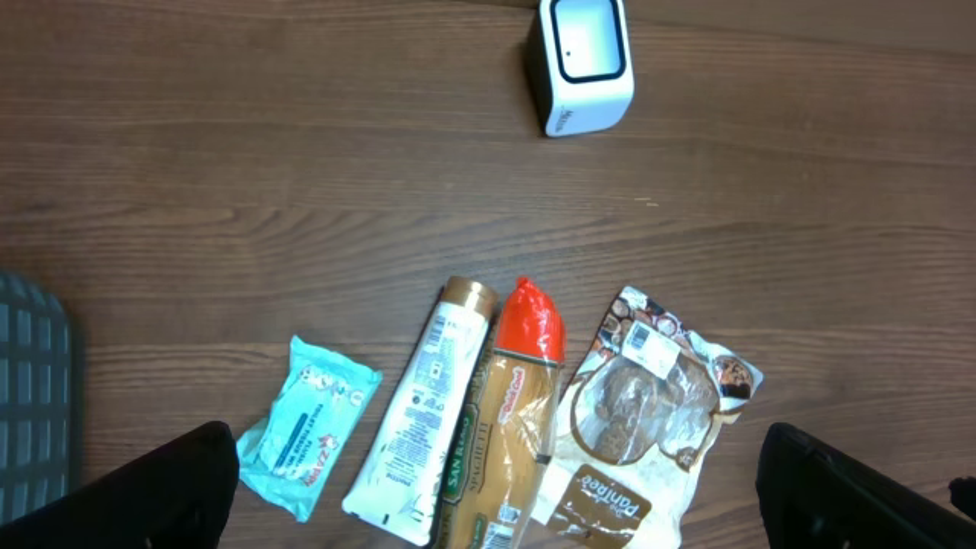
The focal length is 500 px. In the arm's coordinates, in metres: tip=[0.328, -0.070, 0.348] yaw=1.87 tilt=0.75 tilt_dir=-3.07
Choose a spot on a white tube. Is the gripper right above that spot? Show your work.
White tube: at (424, 427)
Where the gripper would land: (403, 421)
Error right in the picture ≈ 0.017 m
Error up in the picture ≈ -0.004 m
Picture right, in the arm's axes = (cos(yaw), sin(yaw)) = (cos(1.87), sin(1.87)) = (-0.295, 0.956)
Picture up, in the arm's axes = (-sin(yaw), cos(yaw)) = (-0.956, -0.295)
Move = error right × picture right + error up × picture up = 0.017 × (-0.295, 0.956) + (-0.004) × (-0.956, -0.295) = (-0.001, 0.017) m
New position = tip + move = (0.328, -0.070) + (-0.001, 0.017) = (0.327, -0.053) m
Length of the move = √((-0.001)² + 0.017²) = 0.017 m
Lined up (within 0.02 m)? 0.017 < 0.02, so yes
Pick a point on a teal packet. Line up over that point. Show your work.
Teal packet: at (310, 427)
Where the gripper would land: (403, 421)
Error right in the picture ≈ -0.073 m
Error up in the picture ≈ -0.006 m
Picture right, in the arm's axes = (cos(yaw), sin(yaw)) = (cos(1.87), sin(1.87)) = (-0.295, 0.956)
Picture up, in the arm's axes = (-sin(yaw), cos(yaw)) = (-0.956, -0.295)
Move = error right × picture right + error up × picture up = -0.073 × (-0.295, 0.956) + (-0.006) × (-0.956, -0.295) = (0.027, -0.068) m
New position = tip + move = (0.328, -0.070) + (0.027, -0.068) = (0.355, -0.138) m
Length of the move = √(0.027² + (-0.068)²) = 0.073 m
Lined up before moving (within 0.02 m)? 0.073 ≥ 0.02, so no
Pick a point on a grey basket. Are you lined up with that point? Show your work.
Grey basket: at (31, 398)
Where the gripper would land: (403, 421)
Error right in the picture ≈ -0.237 m
Error up in the picture ≈ 0.011 m
Picture right, in the arm's axes = (cos(yaw), sin(yaw)) = (cos(1.87), sin(1.87)) = (-0.295, 0.956)
Picture up, in the arm's axes = (-sin(yaw), cos(yaw)) = (-0.956, -0.295)
Move = error right × picture right + error up × picture up = -0.237 × (-0.295, 0.956) + 0.011 × (-0.956, -0.295) = (0.059, -0.230) m
New position = tip + move = (0.328, -0.070) + (0.059, -0.230) = (0.387, -0.300) m
Length of the move = √(0.059² + (-0.230)²) = 0.237 m
Lined up (within 0.02 m)? 0.237 ≥ 0.02, so no
